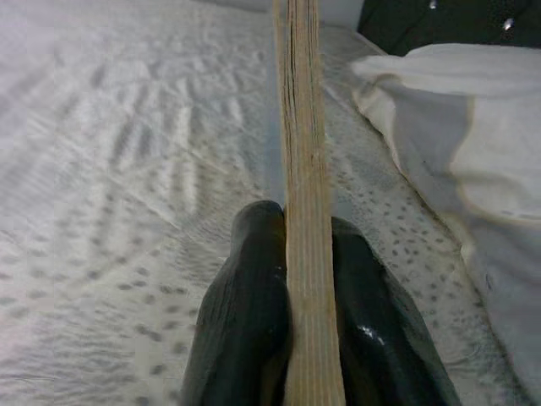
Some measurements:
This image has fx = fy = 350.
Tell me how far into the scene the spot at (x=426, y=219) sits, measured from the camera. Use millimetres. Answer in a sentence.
Seen from the camera, the spot at (x=426, y=219) lies at a depth of 398 mm.
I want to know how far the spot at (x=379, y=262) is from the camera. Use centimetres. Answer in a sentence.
The range from the camera to the spot at (x=379, y=262) is 7.0 cm.
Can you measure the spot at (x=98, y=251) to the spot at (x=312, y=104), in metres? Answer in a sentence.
Between the spot at (x=98, y=251) and the spot at (x=312, y=104), the distance is 0.234 m.
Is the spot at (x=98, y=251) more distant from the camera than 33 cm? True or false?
false
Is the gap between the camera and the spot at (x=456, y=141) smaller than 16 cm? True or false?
false
